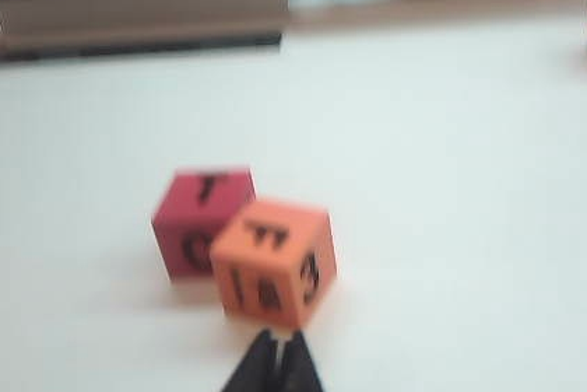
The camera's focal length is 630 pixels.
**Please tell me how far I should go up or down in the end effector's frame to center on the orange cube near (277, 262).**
In the end effector's frame, the vertical correction needed to align with the orange cube near (277, 262) is 162 mm down.

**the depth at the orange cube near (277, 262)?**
Its depth is about 335 mm.

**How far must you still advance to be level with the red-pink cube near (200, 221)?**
222 mm in the pointing direction.

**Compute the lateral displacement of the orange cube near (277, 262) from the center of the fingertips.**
29 mm left.

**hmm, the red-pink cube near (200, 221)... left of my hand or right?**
My answer: left.

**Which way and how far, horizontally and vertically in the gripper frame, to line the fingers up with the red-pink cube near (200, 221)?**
Move the gripper 79 mm left and 171 mm down.

